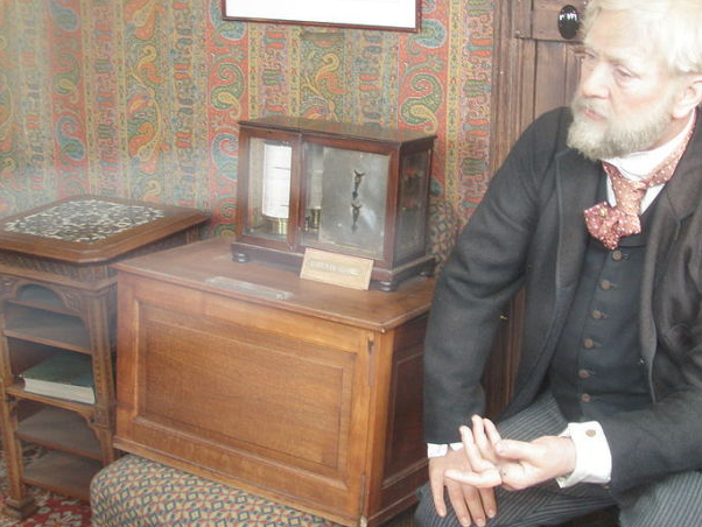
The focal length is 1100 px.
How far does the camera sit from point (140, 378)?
113 inches

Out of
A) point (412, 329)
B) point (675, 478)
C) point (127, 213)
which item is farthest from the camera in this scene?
point (127, 213)

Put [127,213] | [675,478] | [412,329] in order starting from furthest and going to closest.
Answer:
[127,213] > [412,329] > [675,478]

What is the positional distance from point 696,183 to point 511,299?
0.62m

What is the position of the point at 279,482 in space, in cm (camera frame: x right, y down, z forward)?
(-17, 52, 264)

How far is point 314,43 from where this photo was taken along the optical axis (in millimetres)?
3045

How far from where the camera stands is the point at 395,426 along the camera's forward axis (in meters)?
2.59

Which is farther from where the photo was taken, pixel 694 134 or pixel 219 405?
pixel 219 405

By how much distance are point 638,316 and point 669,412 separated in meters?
0.22

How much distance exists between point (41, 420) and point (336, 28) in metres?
1.54

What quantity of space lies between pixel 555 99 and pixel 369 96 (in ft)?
1.86

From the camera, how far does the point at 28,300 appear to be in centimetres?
316

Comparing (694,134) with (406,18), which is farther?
(406,18)

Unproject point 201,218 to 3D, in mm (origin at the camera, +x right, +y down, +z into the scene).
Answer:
(-443, -133, 3275)

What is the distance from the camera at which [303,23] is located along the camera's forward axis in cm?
303

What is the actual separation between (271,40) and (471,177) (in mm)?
723

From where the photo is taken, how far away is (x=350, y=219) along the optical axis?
271 cm

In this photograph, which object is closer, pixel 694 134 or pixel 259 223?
pixel 694 134

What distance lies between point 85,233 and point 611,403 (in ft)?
5.19

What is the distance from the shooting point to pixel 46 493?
3.42 m

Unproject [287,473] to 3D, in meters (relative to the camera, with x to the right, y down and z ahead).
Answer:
(-0.15, 0.50, 2.62)

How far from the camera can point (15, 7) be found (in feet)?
11.6

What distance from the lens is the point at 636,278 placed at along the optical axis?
2.19 m
